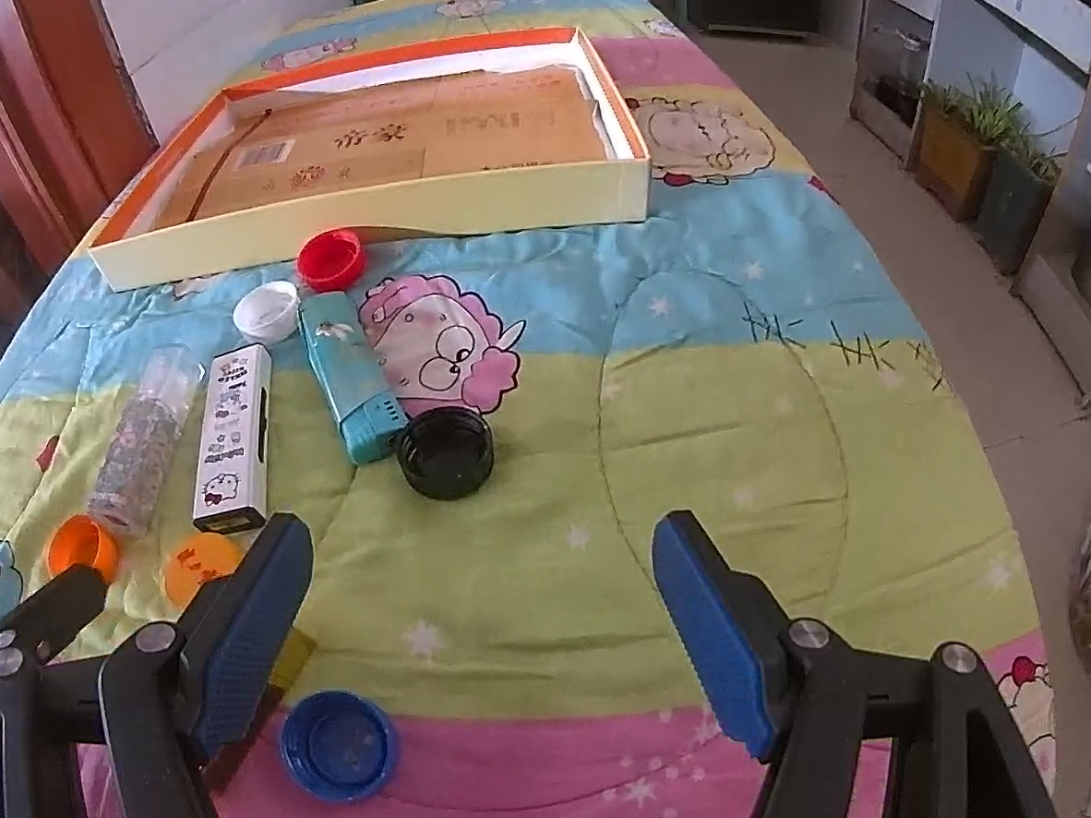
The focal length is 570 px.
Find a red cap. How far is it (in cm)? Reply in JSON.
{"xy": [330, 260], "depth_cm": 25.6}
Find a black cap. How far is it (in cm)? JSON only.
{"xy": [443, 451], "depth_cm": 17.7}
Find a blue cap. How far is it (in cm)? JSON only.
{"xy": [341, 748], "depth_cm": 12.2}
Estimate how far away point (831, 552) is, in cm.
14.1
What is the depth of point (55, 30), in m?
0.29
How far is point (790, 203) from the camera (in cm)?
25.1
